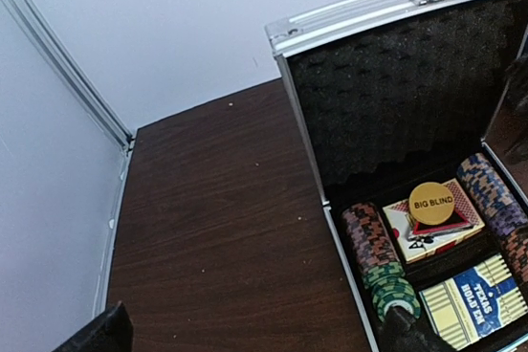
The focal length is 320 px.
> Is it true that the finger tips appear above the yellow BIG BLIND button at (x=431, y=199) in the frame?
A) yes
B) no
B
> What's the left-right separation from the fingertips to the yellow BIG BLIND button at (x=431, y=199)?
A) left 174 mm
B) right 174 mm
B
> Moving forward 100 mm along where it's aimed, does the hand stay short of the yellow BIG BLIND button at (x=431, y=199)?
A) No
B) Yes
B
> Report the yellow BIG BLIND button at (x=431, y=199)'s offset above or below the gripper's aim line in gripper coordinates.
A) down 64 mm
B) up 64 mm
A
